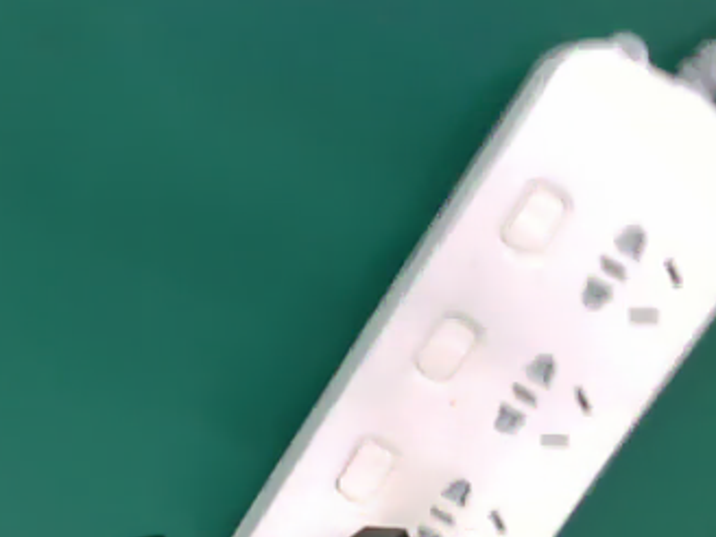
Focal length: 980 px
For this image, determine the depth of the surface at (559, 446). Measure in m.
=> 0.272 meters
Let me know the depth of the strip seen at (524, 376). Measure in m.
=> 0.268 meters
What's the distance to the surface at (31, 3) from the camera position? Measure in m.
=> 0.271 meters
